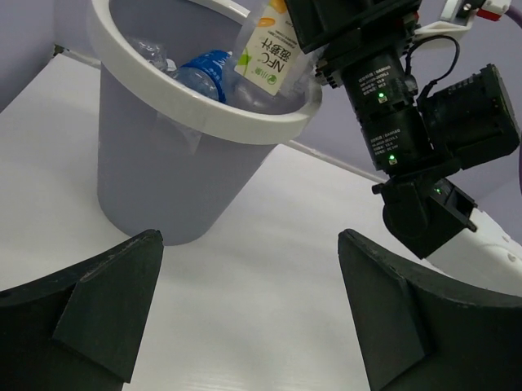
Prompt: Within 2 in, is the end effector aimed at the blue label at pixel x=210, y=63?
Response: Nope.

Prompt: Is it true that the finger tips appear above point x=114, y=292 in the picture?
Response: Yep.

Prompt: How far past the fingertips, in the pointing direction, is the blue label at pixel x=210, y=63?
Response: 27 cm.

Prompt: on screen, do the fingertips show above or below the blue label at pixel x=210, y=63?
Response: Below.

